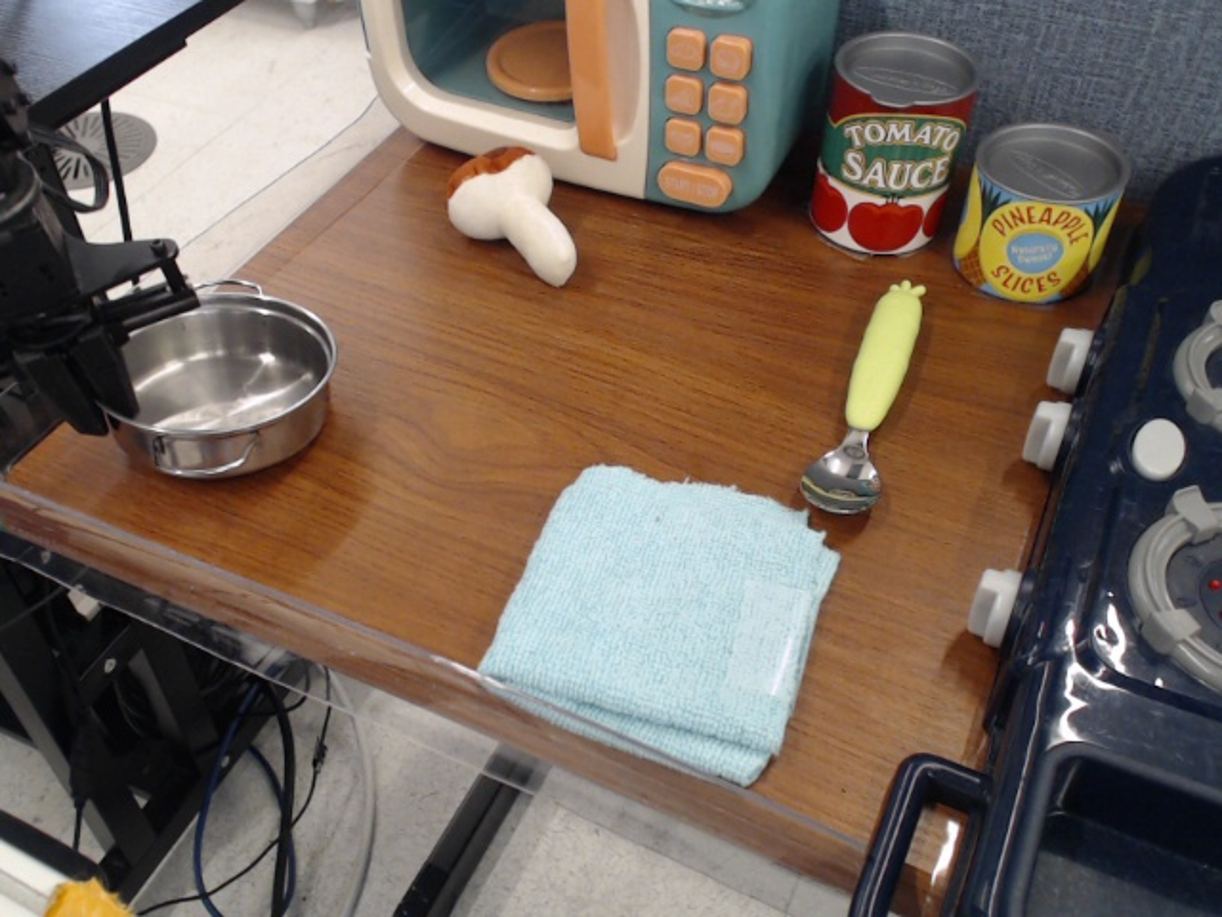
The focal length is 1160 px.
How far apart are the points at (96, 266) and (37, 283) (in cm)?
2.5
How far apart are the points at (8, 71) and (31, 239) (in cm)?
5.5
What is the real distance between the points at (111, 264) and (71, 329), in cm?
3.0
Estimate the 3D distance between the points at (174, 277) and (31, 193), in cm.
6.5
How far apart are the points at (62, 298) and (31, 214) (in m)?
0.036
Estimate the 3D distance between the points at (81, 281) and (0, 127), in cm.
6.4
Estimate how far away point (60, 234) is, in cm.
43.6
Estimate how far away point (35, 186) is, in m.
0.389
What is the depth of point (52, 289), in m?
0.414
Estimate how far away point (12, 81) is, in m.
0.389
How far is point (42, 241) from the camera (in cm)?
40.0
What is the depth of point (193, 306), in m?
0.452
